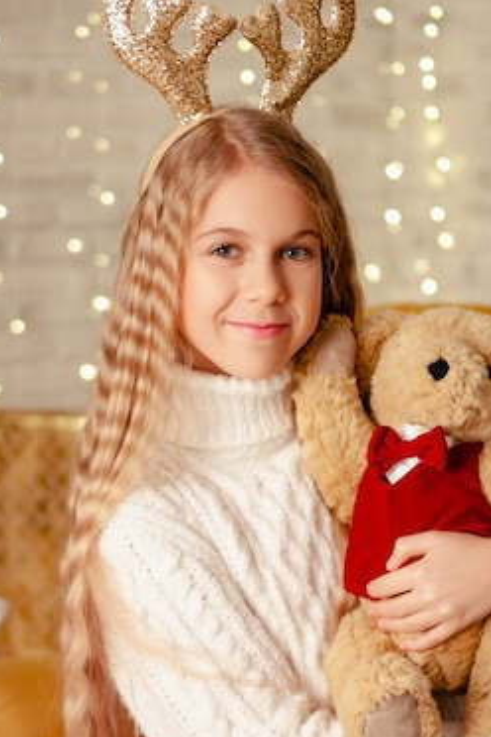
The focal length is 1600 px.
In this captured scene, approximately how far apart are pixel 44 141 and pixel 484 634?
221 cm

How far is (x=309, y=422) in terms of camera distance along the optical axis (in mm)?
1602

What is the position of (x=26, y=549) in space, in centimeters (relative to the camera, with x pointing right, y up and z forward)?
(-40, -33, 291)

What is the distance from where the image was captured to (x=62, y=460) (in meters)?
2.90

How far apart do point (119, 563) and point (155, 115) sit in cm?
222

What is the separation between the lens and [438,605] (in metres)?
1.46

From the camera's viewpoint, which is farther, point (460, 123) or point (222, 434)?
point (460, 123)

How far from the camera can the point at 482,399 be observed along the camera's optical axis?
1.50 metres

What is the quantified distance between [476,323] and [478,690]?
0.35 meters

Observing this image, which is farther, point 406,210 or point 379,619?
point 406,210

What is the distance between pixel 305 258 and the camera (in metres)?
1.60

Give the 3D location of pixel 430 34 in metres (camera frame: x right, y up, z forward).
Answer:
(0.46, 0.83, 4.01)

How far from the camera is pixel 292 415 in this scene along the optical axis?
165 centimetres

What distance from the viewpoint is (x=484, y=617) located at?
150 centimetres

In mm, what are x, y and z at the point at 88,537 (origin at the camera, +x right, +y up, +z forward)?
(-154, -166, 1573)

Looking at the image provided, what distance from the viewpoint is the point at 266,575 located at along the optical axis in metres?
1.58

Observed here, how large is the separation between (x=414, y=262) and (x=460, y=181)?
0.25 m

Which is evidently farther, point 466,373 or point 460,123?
point 460,123

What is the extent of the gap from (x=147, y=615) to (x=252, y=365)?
0.26m

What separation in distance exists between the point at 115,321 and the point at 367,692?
1.57ft

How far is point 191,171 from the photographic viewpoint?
159cm
